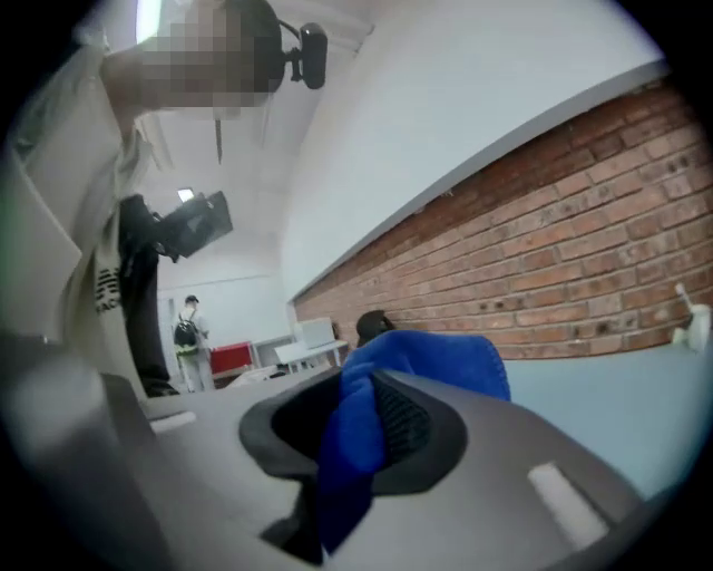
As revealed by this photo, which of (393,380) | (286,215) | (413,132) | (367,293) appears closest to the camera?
(393,380)

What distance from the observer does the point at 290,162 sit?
1.788 metres

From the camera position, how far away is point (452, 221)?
0.594 metres

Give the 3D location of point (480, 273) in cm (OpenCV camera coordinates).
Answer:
(44.6, -4.5, 53.8)

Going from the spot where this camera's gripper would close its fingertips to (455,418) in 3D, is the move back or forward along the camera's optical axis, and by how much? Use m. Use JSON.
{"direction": "back", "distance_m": 0.056}

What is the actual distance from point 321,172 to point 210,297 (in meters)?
3.448

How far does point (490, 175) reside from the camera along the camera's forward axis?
0.432 m

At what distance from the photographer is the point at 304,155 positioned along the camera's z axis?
1427 millimetres

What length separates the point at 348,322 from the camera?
4.731 feet

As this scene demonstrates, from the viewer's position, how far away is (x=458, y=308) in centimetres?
62.9

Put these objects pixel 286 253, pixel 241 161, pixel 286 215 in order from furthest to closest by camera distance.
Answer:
pixel 286 253
pixel 286 215
pixel 241 161

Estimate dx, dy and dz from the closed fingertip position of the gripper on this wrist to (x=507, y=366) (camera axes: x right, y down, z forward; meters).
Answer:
(0.518, 0.221, 0.329)

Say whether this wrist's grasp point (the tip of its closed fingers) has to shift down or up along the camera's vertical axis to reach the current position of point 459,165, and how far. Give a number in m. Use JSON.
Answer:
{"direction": "up", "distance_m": 0.423}

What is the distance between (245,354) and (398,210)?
328.9 centimetres

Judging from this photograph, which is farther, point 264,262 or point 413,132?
point 264,262

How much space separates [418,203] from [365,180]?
31.7cm

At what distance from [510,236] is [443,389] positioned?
61.6cm

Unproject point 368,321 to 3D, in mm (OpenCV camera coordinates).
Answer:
(56, 197, 921)

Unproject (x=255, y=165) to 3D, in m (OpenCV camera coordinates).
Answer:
(-1.276, -1.503, 1.661)

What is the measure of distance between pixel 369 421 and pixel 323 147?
155.4cm

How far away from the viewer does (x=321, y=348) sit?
1.483m

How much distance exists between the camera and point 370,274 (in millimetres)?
1087

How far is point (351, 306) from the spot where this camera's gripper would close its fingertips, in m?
1.257

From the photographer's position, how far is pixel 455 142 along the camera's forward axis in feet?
1.280

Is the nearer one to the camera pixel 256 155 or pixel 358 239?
pixel 358 239

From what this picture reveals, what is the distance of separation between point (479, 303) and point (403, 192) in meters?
0.517

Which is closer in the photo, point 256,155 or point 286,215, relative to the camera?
point 256,155
